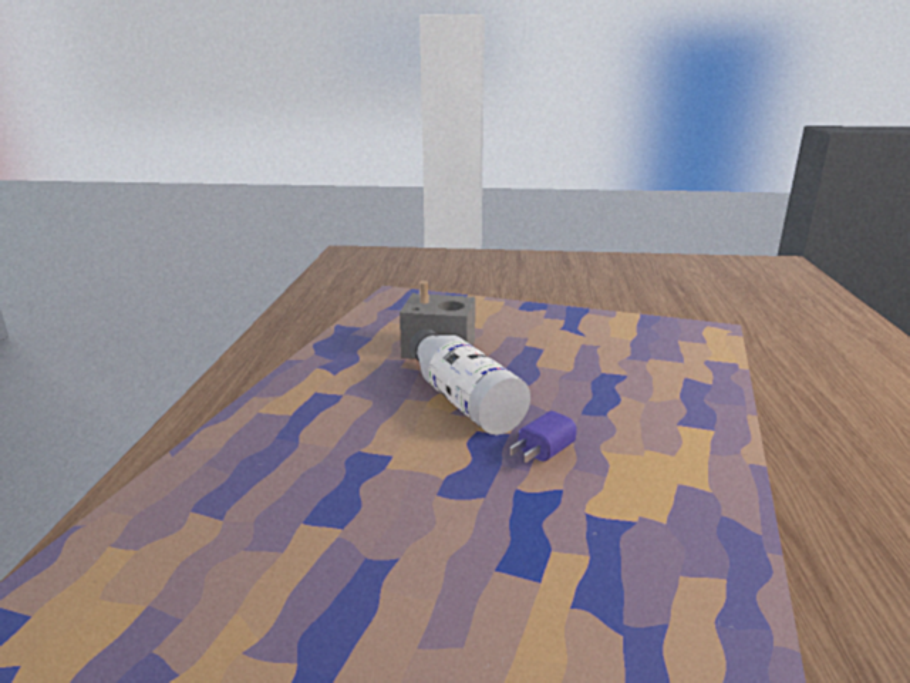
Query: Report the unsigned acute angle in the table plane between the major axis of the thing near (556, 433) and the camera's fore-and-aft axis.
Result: 44°
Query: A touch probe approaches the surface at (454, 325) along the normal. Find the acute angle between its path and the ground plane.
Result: 0°
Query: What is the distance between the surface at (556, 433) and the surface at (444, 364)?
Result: 112 millimetres
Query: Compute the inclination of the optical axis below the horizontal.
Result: 24°
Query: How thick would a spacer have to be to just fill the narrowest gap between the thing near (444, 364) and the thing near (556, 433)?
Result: 16 millimetres
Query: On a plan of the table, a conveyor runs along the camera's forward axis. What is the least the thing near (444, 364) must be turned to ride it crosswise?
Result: 60°
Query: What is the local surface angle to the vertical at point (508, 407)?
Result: 0°
